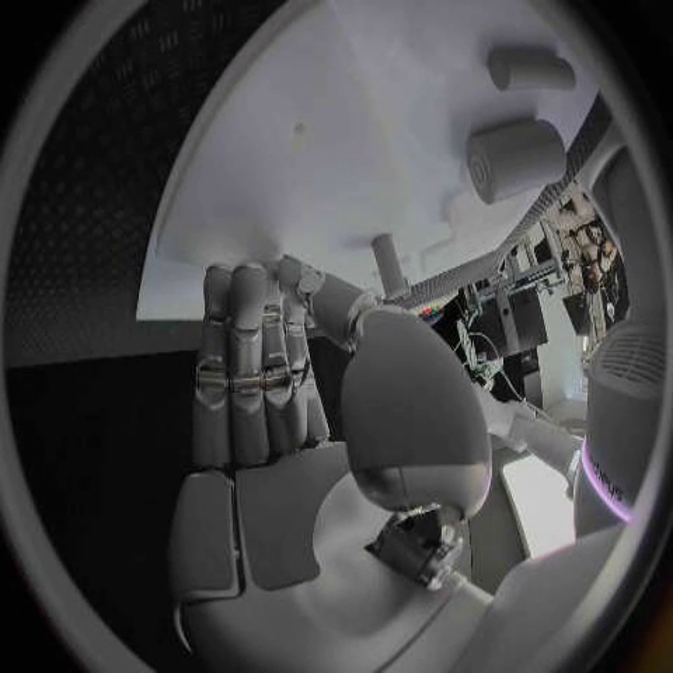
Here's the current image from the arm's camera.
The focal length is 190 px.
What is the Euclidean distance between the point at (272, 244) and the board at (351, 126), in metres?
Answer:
0.08 m
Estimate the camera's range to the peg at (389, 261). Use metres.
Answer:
0.12 m
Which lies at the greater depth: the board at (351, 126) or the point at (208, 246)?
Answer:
the point at (208, 246)
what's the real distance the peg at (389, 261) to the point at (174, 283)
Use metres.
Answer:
0.15 m
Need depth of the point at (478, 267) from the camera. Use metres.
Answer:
0.38 m
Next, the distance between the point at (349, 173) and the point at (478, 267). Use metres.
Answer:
0.47 m
